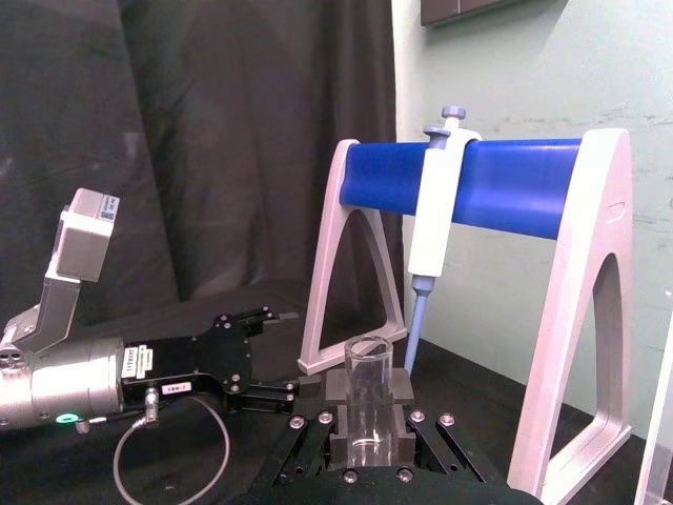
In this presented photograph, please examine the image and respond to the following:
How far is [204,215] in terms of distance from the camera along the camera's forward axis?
75.1cm

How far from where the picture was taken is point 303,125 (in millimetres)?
807

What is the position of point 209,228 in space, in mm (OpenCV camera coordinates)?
(-232, -45, 761)

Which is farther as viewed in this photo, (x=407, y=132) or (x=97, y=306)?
(x=407, y=132)

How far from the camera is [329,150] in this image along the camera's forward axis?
33.09 inches

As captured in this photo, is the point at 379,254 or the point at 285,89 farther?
the point at 285,89

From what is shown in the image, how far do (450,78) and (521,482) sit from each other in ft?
2.278

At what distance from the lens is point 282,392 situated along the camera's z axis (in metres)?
0.331

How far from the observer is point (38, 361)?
0.947ft

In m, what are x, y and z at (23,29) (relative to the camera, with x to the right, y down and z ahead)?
(-0.410, -0.294, 0.541)

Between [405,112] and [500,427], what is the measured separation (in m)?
0.654

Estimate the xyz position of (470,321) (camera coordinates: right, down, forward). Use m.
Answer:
(0.288, 0.146, 0.885)

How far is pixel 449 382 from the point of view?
19.15 inches

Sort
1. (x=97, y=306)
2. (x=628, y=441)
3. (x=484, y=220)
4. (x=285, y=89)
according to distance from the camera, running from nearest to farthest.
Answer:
(x=484, y=220) → (x=628, y=441) → (x=97, y=306) → (x=285, y=89)

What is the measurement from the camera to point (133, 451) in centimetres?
39.4

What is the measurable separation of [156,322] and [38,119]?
33.9 centimetres

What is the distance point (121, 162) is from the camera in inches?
25.49

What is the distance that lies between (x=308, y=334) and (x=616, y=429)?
0.328 metres

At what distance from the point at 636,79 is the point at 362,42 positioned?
46.6cm

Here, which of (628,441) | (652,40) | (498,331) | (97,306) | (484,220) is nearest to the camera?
(484,220)

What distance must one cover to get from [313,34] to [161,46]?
0.279m

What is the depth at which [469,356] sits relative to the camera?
0.902 meters

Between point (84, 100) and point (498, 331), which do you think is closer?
point (84, 100)
